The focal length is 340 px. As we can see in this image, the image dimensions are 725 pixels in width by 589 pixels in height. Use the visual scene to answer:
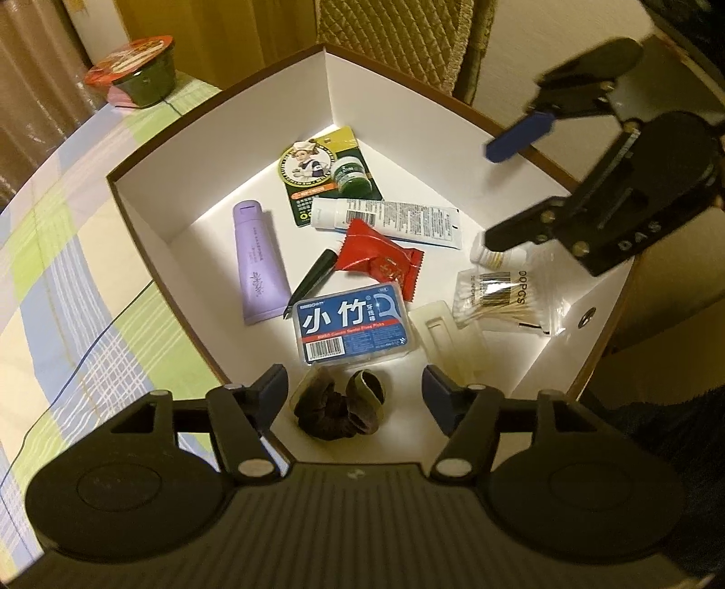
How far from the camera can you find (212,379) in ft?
0.868

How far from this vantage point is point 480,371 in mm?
255

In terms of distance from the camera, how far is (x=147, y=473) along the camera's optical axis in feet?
0.157

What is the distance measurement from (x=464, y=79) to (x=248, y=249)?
636 millimetres

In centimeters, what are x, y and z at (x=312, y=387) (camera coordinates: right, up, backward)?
(-2.9, -6.5, -21.6)

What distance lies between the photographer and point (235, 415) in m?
0.084

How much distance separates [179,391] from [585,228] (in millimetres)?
314

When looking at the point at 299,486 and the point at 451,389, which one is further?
the point at 451,389

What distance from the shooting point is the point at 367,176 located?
33.7 centimetres

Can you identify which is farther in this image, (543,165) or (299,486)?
(543,165)

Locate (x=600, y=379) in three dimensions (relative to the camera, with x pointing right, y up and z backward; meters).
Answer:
(0.809, -0.299, -0.878)

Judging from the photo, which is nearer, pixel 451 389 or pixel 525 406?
pixel 525 406

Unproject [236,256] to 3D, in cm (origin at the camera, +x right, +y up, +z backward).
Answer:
(-10.7, 3.0, -29.0)

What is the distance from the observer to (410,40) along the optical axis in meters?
0.554

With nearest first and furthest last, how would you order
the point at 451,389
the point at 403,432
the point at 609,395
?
the point at 451,389 < the point at 403,432 < the point at 609,395

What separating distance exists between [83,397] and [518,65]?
88.0cm

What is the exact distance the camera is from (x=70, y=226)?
34.0cm

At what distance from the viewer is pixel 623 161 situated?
4.12 inches

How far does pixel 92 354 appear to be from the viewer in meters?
0.273

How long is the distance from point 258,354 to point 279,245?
0.105m

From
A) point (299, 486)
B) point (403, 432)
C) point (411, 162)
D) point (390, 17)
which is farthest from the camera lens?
point (390, 17)

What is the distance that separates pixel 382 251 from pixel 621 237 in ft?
0.618

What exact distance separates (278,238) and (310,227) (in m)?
0.032
